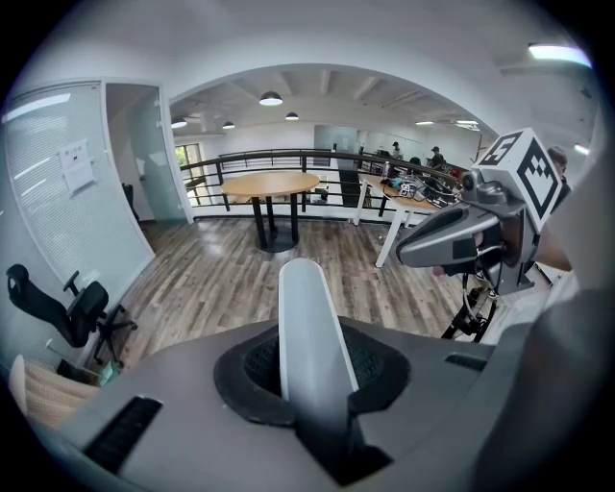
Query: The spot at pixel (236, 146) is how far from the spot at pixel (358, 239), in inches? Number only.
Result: 306.0
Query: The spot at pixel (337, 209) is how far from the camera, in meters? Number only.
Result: 2.398
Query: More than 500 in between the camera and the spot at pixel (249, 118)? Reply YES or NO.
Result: NO
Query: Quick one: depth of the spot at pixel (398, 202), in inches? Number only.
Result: 40.9
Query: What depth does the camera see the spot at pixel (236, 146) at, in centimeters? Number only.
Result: 604.9
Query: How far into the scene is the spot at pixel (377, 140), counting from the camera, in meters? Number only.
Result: 6.327
